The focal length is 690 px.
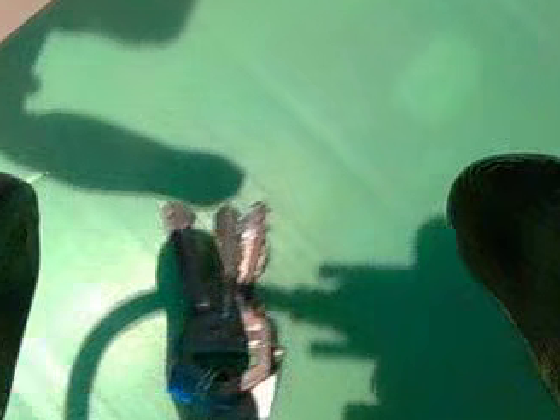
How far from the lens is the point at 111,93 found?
0.184 metres

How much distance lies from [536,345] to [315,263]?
0.085m

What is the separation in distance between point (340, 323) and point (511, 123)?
6.8 centimetres

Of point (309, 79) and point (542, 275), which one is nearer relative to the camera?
point (542, 275)

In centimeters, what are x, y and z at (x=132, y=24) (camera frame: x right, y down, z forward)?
(-4.1, -5.2, 18.8)

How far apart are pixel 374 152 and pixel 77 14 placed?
9.1 cm

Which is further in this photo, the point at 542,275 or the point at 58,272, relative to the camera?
the point at 58,272

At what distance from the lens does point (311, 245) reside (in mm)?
178

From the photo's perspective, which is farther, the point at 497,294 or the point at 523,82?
the point at 523,82

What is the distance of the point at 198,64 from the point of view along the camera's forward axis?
18.6 centimetres

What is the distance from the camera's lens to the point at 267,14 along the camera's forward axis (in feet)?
0.619

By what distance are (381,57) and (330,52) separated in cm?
1.4

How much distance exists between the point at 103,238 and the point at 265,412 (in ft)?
0.192

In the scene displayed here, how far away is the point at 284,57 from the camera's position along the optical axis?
0.187m

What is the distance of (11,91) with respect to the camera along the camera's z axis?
0.603 ft

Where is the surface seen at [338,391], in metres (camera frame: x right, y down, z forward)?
(0.013, 0.043, 0.172)

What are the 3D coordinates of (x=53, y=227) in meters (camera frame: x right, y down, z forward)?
(-0.059, 0.005, 0.178)

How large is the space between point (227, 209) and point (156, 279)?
0.083 ft

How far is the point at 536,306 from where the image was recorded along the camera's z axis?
9.3cm

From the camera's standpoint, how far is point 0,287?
3.30 inches

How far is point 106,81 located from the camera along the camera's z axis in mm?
185
